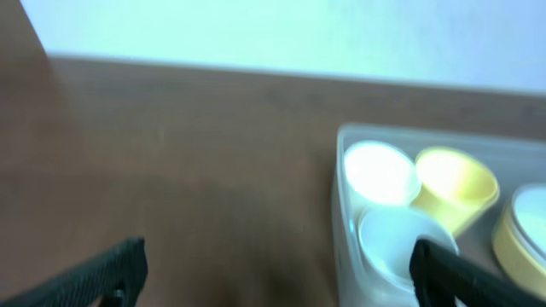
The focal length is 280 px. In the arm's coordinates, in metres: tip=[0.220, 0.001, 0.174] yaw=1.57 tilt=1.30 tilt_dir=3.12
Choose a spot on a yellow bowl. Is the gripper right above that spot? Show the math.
Yellow bowl: at (459, 193)
Spot straight below the gripper: below the picture
Gap right in the picture: about 0.210 m
Gap up in the picture: about 0.145 m
Picture right, in the arm's axes = (cos(yaw), sin(yaw)) = (cos(1.57), sin(1.57)) = (0.001, 1.000)
Picture up, in the arm's axes = (-sin(yaw), cos(yaw)) = (-1.000, 0.001)
Move = gap right * picture right + gap up * picture up = 0.210 * (0.001, 1.000) + 0.145 * (-1.000, 0.001) = (-0.145, 0.210) m
New position = tip + move = (0.220, 0.001) + (-0.145, 0.210) = (0.075, 0.211) m
Length of the move = sqrt((-0.145)^2 + 0.210^2) = 0.255 m
Lined up (within 0.02 m)? 0.255 >= 0.02, so no
